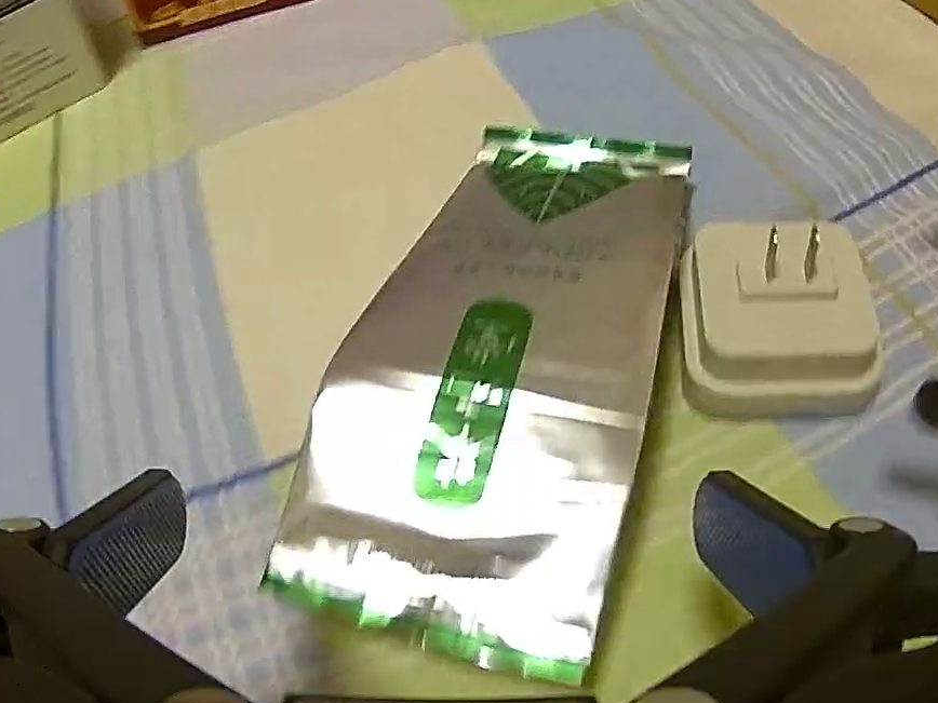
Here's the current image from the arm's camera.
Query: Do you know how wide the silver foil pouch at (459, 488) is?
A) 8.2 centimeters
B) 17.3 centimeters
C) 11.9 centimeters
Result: A
